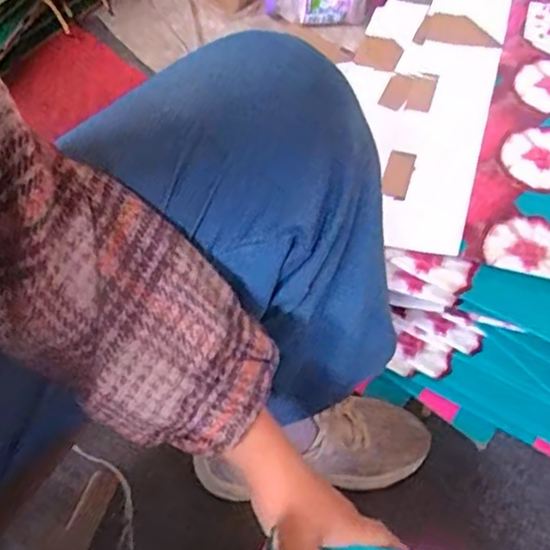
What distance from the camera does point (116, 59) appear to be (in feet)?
3.369

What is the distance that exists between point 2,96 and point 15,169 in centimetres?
3.3

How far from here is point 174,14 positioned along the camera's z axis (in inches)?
43.50

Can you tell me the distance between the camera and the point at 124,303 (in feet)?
1.103

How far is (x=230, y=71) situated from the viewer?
1.260ft

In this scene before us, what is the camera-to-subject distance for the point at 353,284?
0.494 meters

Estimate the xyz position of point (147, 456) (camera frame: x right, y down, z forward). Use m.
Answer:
(-0.142, 0.203, 0.709)

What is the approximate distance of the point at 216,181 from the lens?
15.17 inches

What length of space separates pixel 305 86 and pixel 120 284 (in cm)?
15.5

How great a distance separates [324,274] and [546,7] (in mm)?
611

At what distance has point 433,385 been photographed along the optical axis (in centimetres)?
74.4

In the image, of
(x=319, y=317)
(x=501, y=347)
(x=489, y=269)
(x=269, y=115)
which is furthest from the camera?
(x=501, y=347)

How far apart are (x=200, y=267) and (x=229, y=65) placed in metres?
0.121

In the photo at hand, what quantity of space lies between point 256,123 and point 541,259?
392 mm

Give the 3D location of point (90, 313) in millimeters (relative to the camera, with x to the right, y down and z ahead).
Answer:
(-97, 20, 336)

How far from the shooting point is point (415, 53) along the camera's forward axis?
901mm

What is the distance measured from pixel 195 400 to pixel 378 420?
400mm

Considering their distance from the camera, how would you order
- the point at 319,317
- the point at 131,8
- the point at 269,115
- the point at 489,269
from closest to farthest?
1. the point at 269,115
2. the point at 319,317
3. the point at 489,269
4. the point at 131,8

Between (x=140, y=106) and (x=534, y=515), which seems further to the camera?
(x=534, y=515)

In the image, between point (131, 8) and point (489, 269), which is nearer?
point (489, 269)

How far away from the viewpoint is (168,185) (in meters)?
0.393

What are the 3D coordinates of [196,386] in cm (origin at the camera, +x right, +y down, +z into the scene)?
(-4.4, 6.3, 35.8)

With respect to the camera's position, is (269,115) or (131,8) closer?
(269,115)
